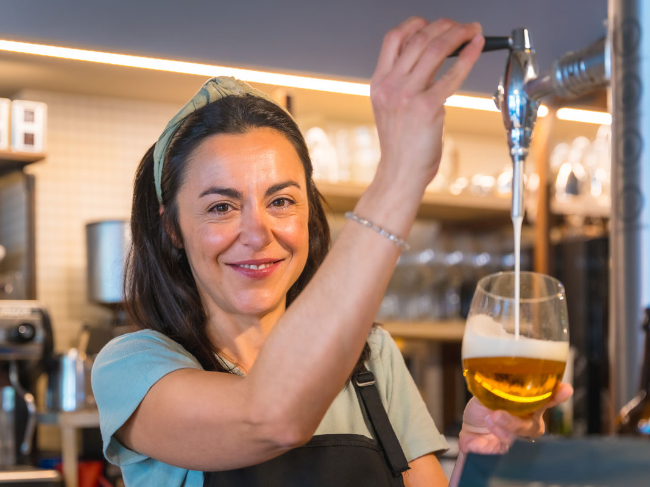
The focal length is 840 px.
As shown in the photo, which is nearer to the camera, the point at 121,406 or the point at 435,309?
the point at 121,406

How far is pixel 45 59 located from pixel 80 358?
1.39 m

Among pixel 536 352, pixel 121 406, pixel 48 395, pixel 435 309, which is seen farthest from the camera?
pixel 435 309

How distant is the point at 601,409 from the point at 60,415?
2165 millimetres

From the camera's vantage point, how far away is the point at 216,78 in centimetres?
138

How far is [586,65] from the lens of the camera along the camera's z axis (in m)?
0.83

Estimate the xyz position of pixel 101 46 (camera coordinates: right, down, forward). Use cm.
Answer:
(-39, -34, 144)

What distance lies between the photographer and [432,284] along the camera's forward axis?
390 cm

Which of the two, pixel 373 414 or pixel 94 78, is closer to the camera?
pixel 373 414

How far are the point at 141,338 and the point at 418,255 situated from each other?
269 centimetres

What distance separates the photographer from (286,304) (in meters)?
1.48

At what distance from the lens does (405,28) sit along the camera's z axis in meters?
0.73

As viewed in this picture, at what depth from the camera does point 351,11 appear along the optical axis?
149 centimetres

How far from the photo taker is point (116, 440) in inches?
42.2

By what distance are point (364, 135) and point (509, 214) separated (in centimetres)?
99

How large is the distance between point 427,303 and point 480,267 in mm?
340

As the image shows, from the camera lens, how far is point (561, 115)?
3.57 m

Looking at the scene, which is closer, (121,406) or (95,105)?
(121,406)

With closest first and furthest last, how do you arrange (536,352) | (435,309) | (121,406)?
(536,352), (121,406), (435,309)

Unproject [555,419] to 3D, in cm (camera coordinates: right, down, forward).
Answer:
(94, 72, 342)

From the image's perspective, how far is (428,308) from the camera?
3881 millimetres

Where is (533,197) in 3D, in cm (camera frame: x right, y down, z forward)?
(99, -22, 396)

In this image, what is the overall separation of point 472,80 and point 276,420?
1058 mm
